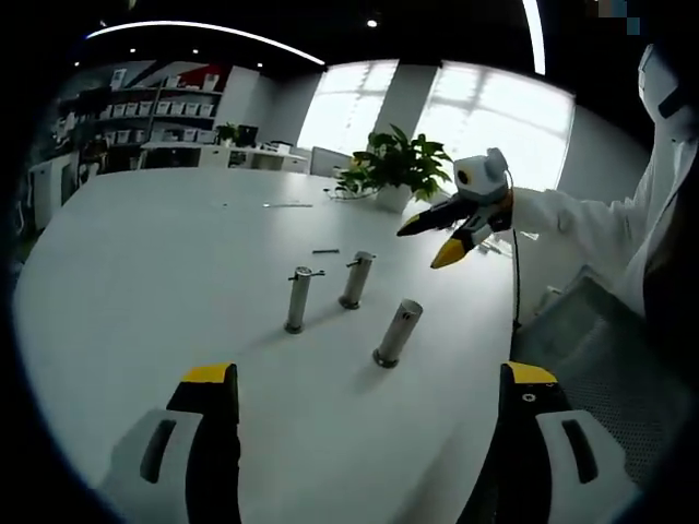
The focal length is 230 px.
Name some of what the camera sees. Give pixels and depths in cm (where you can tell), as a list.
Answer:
- potted plant (399,168): 83.4 cm
- white sleeve (579,224)

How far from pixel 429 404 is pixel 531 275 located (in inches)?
93.99

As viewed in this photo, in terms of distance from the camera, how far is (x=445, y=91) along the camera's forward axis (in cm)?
208.0

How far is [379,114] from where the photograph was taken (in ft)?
8.65

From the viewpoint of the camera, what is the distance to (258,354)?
6.49 inches

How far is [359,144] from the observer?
301.8 cm

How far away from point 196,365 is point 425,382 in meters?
0.20

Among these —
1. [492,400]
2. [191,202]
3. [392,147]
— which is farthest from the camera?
[392,147]

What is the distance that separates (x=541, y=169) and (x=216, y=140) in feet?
13.36

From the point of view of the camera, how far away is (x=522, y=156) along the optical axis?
1.78m

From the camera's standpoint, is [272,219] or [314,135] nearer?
[272,219]

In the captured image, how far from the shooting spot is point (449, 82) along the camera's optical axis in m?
2.01

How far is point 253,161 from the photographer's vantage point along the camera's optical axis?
3345 millimetres

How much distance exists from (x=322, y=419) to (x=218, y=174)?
89.4cm

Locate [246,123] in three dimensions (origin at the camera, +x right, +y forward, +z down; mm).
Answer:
(-2697, 4010, -3262)

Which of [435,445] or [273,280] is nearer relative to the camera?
[435,445]

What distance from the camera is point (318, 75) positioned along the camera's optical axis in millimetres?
3289

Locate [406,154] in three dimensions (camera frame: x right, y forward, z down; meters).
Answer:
(0.171, 0.849, -0.457)
